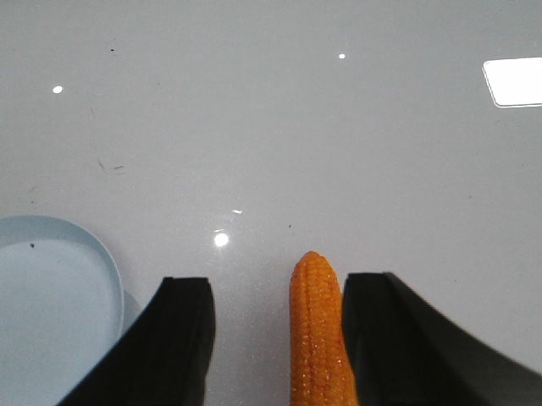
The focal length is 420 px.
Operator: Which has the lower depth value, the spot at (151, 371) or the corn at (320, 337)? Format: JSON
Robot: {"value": "spot at (151, 371)"}
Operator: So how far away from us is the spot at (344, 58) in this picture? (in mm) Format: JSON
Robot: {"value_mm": 506}
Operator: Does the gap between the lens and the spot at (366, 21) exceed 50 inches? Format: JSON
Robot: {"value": false}
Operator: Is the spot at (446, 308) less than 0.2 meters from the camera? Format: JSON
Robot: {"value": false}
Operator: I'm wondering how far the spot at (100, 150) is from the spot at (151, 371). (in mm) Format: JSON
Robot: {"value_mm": 427}
